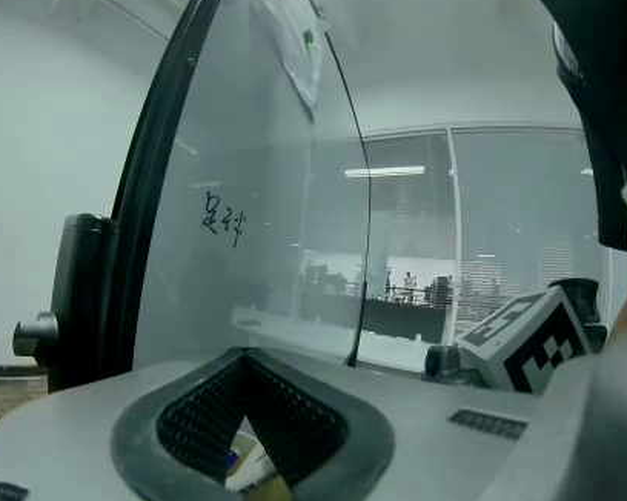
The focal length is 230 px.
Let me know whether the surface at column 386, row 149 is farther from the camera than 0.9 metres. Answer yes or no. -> Yes.
